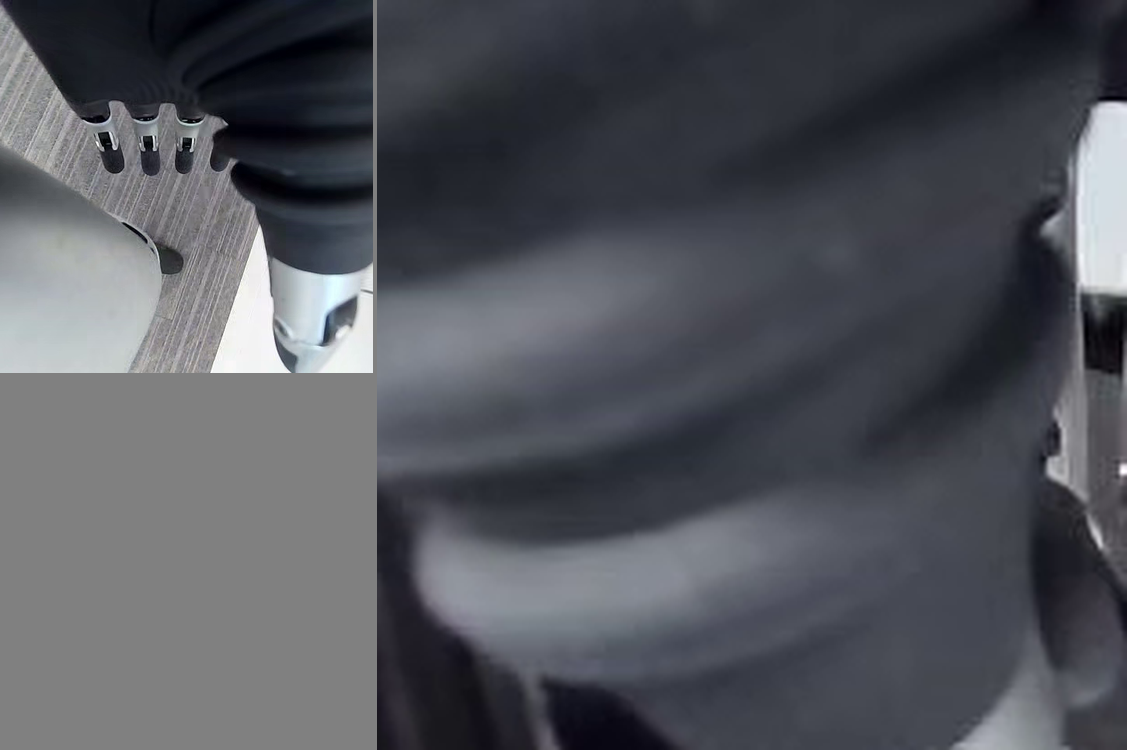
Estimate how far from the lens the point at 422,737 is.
Approximately 13.3cm
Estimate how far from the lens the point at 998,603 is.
Approximately 6.8cm
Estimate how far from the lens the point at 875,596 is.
Approximately 6.0cm
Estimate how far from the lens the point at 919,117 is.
Approximately 5.4cm
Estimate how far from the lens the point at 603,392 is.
Approximately 5.1cm
